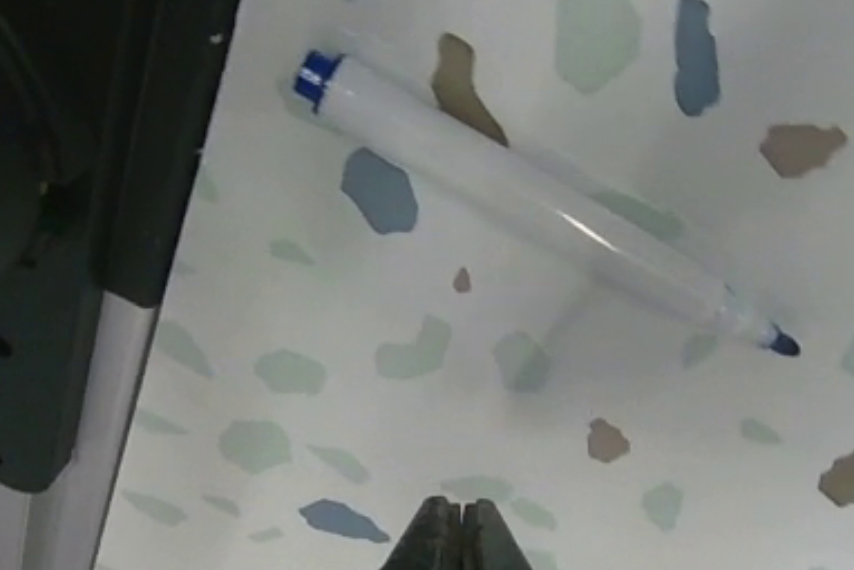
### Would you mind estimating how wide the slim white pen is (cm)? Reply in plain English.
Side to side, the width of the slim white pen is about 1.1 cm.

### Along its longest axis, how long is the slim white pen (cm)? Reply in plain English.
End to end, the slim white pen spans about 9.0 cm.

